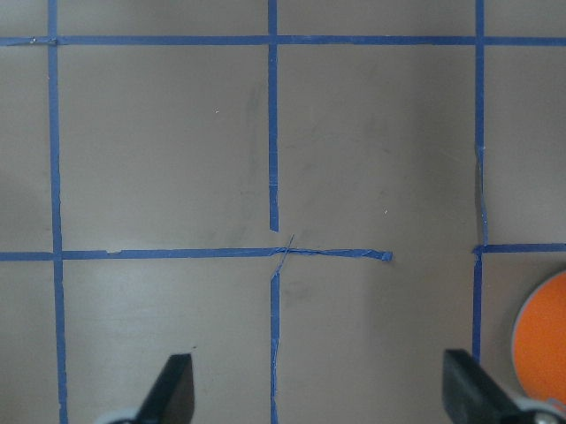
| viewer distance to the spot at x=271, y=97 (m) | 0.462 |
| the spot at x=397, y=140 camera range (m) | 0.470 |
| range to the spot at x=235, y=41 (m) | 0.457 |
| straight-line distance the spot at x=374, y=118 to the spot at x=125, y=186 (m) | 0.293 |
